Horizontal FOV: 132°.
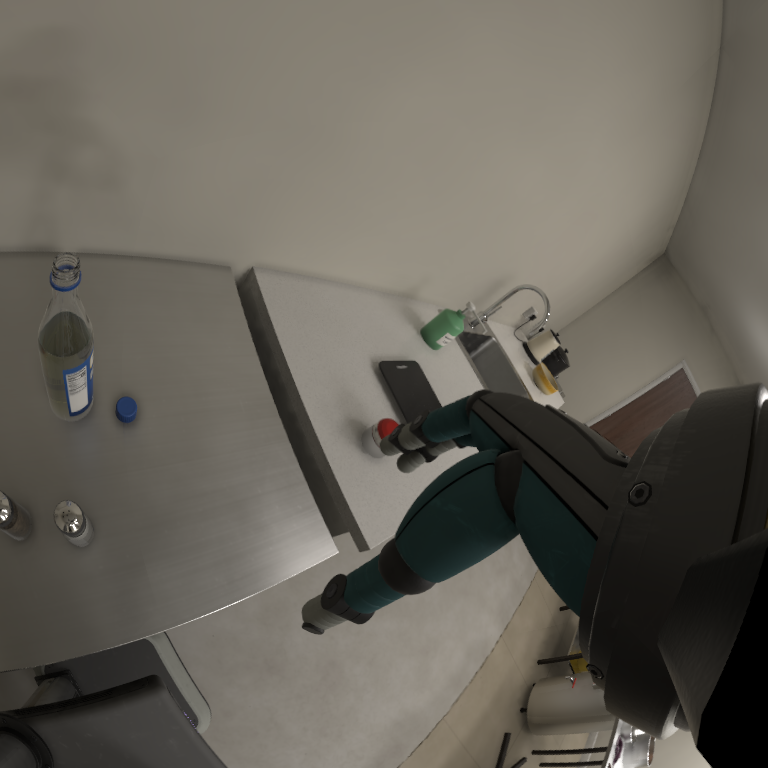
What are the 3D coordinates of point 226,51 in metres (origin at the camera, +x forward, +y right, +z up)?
(0.246, -0.208, 0.439)

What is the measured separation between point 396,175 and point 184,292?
0.49 meters

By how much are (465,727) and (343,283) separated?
7.667 feet

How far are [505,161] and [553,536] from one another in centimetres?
90.1

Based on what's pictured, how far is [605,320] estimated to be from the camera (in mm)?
2760

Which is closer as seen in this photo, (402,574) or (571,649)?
(402,574)

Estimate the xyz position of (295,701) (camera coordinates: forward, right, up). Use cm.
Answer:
(85.5, -34.8, -124.7)

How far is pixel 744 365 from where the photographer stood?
5.372ft

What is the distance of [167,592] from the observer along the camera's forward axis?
0.908ft

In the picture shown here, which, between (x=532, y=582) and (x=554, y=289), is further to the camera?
(x=532, y=582)

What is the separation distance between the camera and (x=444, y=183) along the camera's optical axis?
686mm

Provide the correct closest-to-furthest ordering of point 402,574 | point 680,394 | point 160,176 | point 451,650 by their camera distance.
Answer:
point 402,574
point 160,176
point 451,650
point 680,394

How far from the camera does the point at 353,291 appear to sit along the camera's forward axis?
35.63 inches

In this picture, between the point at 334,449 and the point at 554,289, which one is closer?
the point at 334,449

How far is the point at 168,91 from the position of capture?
10.09 inches

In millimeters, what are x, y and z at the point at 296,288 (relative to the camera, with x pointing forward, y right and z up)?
(735, -203, 222)

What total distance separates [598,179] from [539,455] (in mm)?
1323

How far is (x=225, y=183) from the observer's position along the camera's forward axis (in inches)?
17.83

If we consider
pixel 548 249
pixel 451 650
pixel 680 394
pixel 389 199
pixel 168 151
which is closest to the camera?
pixel 168 151

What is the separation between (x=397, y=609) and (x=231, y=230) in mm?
1726

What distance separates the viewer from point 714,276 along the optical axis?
59.64 inches

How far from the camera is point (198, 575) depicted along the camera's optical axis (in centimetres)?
31.6

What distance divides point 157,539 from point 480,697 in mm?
2187
